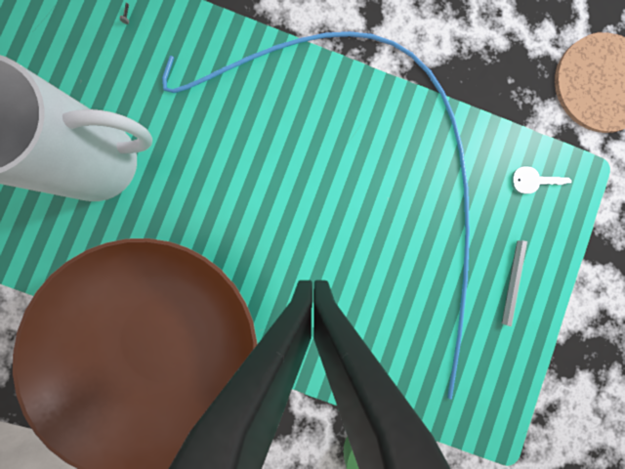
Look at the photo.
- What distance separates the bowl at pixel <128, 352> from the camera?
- It's 9.3 in away.
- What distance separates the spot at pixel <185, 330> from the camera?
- About 9.4 in.
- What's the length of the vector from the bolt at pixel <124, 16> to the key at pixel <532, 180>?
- Straight line: 16.9 in.
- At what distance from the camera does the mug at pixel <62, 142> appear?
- The mug at pixel <62, 142> sits about 6.7 in away.
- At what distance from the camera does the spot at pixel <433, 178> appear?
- About 10.1 in.
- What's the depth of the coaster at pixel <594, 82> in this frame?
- Its depth is about 10.3 in.
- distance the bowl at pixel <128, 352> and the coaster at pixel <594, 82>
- Close to 20.8 in.
